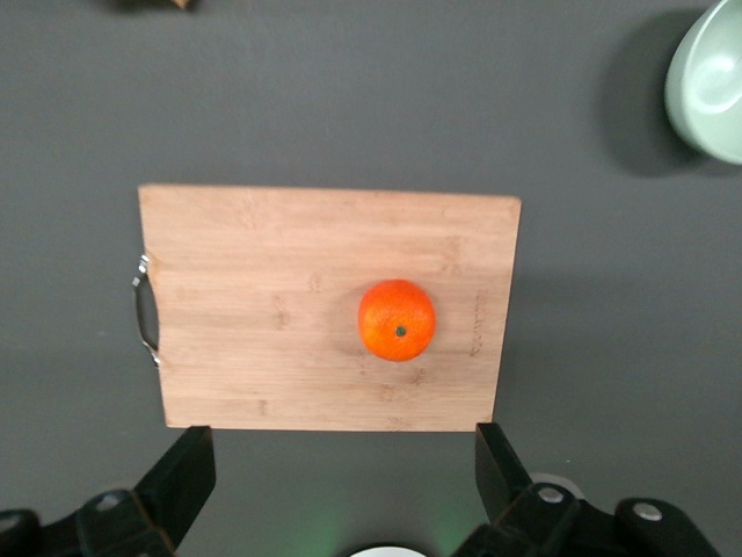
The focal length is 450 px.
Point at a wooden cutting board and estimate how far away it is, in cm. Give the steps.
Pixel: (261, 272)
Edges: (157, 305), (506, 314)
Apparent span = √((506 − 157)² + (314 − 305)²) = 349 px
Physical span ≈ 32.7 cm
Depth = focal length × physical span / apparent span = 450 × 32.7 / 349 = 42.2 cm
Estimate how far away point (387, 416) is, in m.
0.46
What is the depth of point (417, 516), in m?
0.51
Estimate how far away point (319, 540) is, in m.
0.51
